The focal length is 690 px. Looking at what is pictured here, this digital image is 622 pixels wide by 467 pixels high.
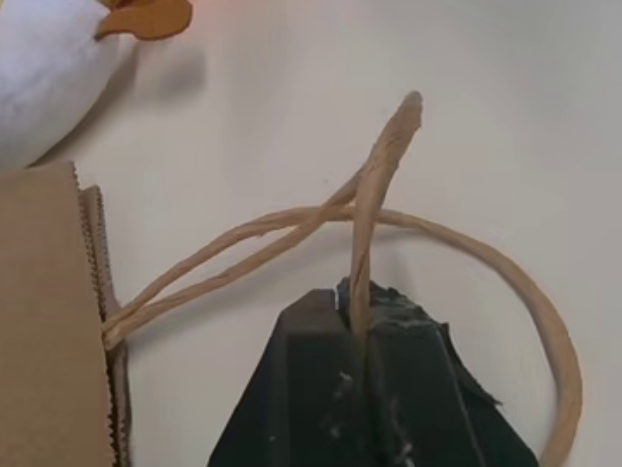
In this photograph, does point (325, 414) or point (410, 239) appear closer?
point (325, 414)

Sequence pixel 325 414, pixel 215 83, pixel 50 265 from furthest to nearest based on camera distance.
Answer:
pixel 215 83
pixel 50 265
pixel 325 414

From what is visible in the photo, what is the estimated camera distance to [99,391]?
0.481 feet

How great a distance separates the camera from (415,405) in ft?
0.217

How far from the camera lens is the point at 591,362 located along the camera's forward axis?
0.416 feet

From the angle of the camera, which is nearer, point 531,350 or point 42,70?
point 531,350

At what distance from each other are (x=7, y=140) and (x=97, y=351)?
93 millimetres

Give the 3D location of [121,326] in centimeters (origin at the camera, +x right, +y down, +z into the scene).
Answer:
(-4.5, 2.2, 16.0)

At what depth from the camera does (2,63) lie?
20.6 centimetres

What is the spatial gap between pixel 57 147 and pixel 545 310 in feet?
0.571

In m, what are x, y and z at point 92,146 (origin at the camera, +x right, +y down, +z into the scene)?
(-0.074, -0.030, 0.231)

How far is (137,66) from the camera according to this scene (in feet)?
0.844

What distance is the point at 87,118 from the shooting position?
24.4cm

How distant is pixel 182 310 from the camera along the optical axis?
0.543 ft

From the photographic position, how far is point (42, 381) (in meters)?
0.147

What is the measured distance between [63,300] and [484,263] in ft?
0.326

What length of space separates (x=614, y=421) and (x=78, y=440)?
0.338 ft

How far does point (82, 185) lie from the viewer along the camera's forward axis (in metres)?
0.218

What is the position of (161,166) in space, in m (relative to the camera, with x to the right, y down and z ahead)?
(-0.046, -0.021, 0.212)

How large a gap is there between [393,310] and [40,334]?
104 mm

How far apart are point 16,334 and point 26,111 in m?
0.086

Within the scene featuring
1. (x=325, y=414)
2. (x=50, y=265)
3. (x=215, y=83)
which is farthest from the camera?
(x=215, y=83)

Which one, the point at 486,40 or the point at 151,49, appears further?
the point at 151,49
